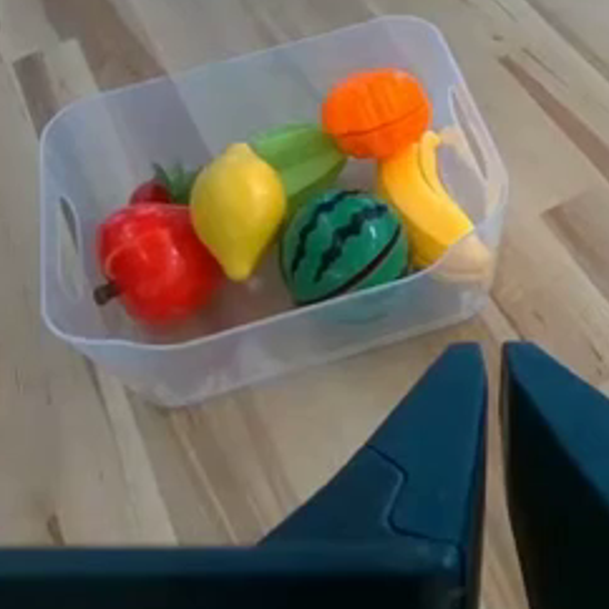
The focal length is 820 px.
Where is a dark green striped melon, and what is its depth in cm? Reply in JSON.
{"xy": [348, 245], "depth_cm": 36.5}
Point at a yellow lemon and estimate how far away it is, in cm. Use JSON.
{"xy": [240, 210], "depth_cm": 37.1}
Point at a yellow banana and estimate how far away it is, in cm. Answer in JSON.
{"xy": [441, 200], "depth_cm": 39.5}
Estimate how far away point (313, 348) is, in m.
0.37
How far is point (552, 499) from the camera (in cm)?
7.9
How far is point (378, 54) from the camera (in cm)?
42.9
